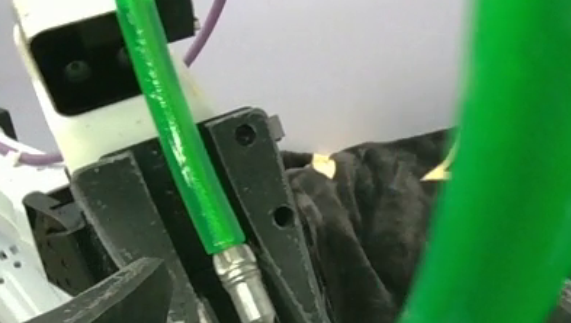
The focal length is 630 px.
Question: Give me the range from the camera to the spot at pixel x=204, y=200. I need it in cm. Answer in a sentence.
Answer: The spot at pixel x=204, y=200 sits about 19.4 cm away.

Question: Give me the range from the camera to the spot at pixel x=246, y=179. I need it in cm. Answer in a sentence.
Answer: The spot at pixel x=246, y=179 sits about 21.7 cm away.

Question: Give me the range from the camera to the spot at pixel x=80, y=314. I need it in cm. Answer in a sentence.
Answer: The spot at pixel x=80, y=314 sits about 10.7 cm away.

